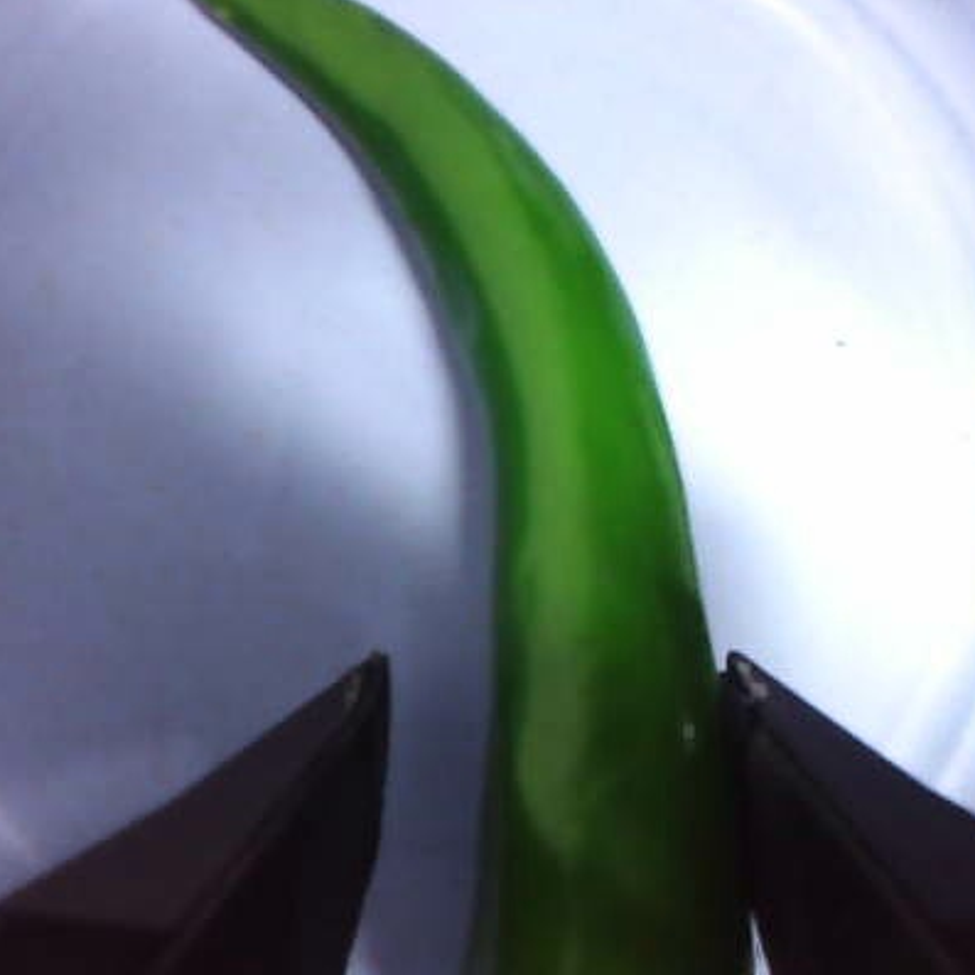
**Question:** how far from the green pepper at (612, 944) are the gripper tips right now
In centimeters, please.
**Answer:** 3.0

**Question:** how far from the plate at (121, 435) are the gripper tips right now
In centimeters, please.
**Answer:** 7.4

